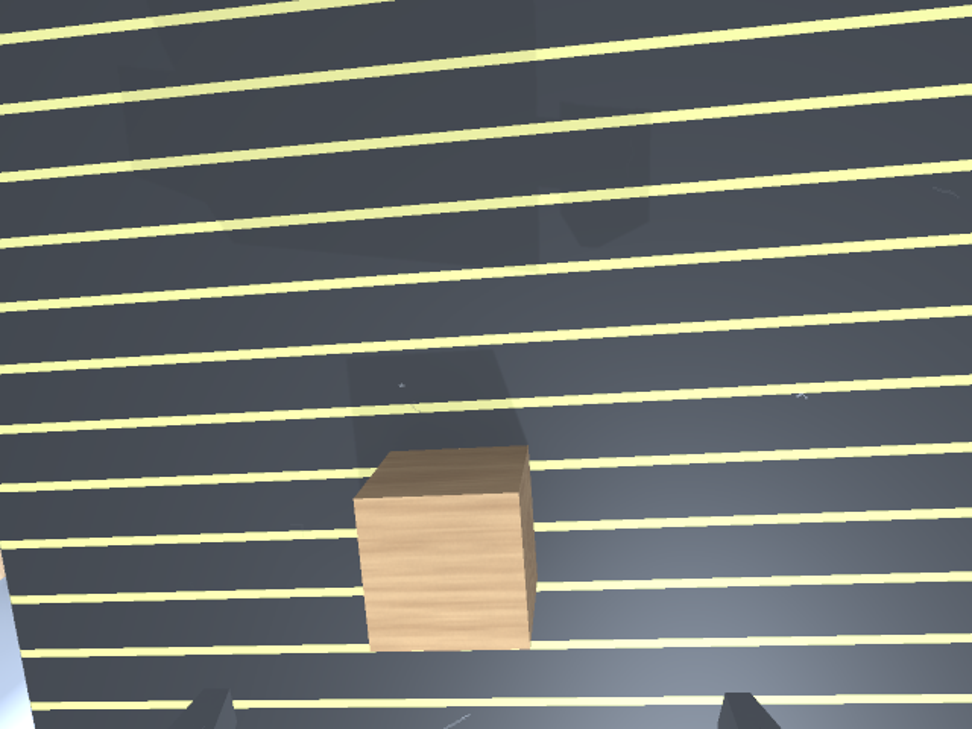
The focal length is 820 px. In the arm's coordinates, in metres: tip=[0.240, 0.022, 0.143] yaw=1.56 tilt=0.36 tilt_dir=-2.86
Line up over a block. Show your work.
Block: pixel (448, 550)
Where the gripper would land: (510, 542)
Error right in the image ≈ -0.016 m
Error up in the image ≈ -0.003 m
Image right, in the arm's axes = (cos(yaw), sin(yaw)) = (cos(1.56), sin(1.56)) = (0.011, 1.000)
Image up, in the arm's axes = (-sin(yaw), cos(yaw)) = (-1.000, 0.011)
Move = error right × image right + error up × image up = -0.016 × (0.011, 1.000) + (-0.003) × (-1.000, 0.011) = (0.003, -0.016) m
Goal = tip + move = (0.240, 0.022) + (0.003, -0.016) = (0.243, 0.006) m
Distance to move = √(0.003² + (-0.016)²) = 0.016 m
Lined up before moving (within 0.02 m)? 0.016 < 0.02, so yes
